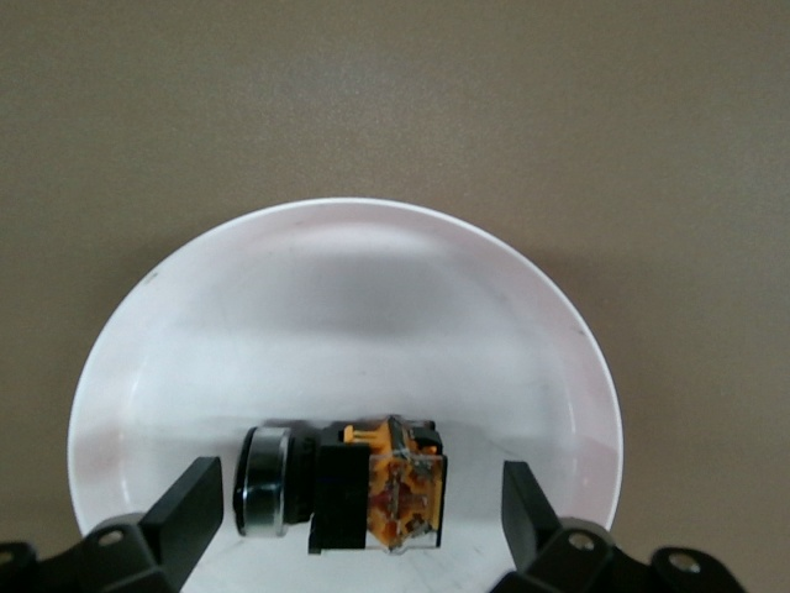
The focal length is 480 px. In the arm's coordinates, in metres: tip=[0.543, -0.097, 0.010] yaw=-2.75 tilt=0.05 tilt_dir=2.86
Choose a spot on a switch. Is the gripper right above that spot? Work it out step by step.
Switch: at (370, 497)
Going straight down, the gripper lands at: (366, 472)
Gap right in the image: about 0.001 m
Gap up in the image: about -0.003 m
Image right, in the arm's axes = (cos(yaw), sin(yaw)) = (cos(-2.75), sin(-2.75)) = (-0.924, -0.382)
Image up, in the arm's axes = (-sin(yaw), cos(yaw)) = (0.382, -0.924)
Move = gap right * image right + gap up * image up = 0.001 * (-0.924, -0.382) + (-0.003) * (0.382, -0.924) = (-0.002, 0.002) m
Target = tip + move = (0.543, -0.097) + (-0.002, 0.002) = (0.541, -0.095) m
Length of the move = sqrt((-0.002)^2 + 0.002^2) = 0.003 m
Lined up (within 0.02 m)? 0.003 < 0.02, so yes
